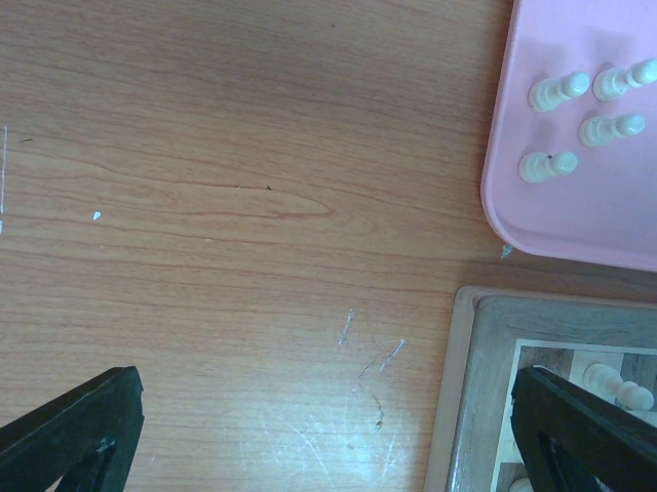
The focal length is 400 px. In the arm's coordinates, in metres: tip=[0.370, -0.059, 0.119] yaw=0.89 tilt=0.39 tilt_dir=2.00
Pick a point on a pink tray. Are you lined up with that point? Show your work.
Pink tray: pixel (591, 215)
Going straight down, the gripper lands at: (289, 300)
Error right in the image ≈ 0.166 m
Error up in the image ≈ 0.040 m
Image right, in the arm's axes = (cos(yaw), sin(yaw)) = (cos(0.89), sin(0.89)) = (0.629, 0.777)
Image up, in the arm's axes = (-sin(yaw), cos(yaw)) = (-0.777, 0.629)
Move = error right * image right + error up * image up = 0.166 * (0.629, 0.777) + 0.040 * (-0.777, 0.629) = (0.073, 0.154) m
Goal = tip + move = (0.370, -0.059) + (0.073, 0.154) = (0.443, 0.095) m
Distance to move = sqrt(0.073^2 + 0.154^2) = 0.170 m
Lined up (within 0.02 m)? 0.170 >= 0.02, so no
